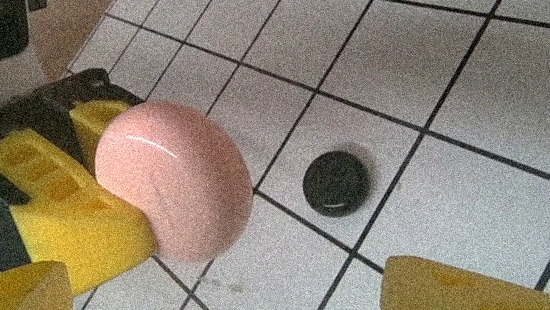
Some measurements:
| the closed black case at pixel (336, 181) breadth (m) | 0.048 |
